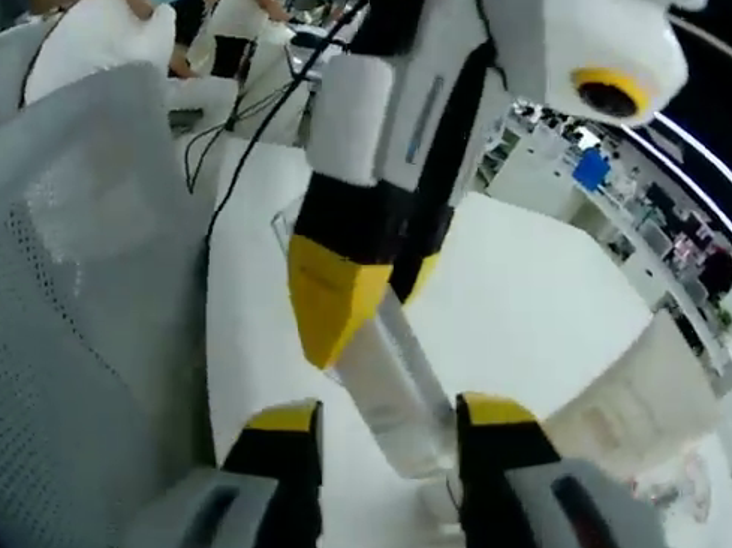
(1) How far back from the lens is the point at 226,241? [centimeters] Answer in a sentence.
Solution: The z-distance from the camera to the point at 226,241 is 27.5 centimeters.
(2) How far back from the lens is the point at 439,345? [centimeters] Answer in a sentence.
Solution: The z-distance from the camera to the point at 439,345 is 28.9 centimeters.
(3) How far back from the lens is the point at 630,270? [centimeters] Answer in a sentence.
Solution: The z-distance from the camera to the point at 630,270 is 163.6 centimeters.
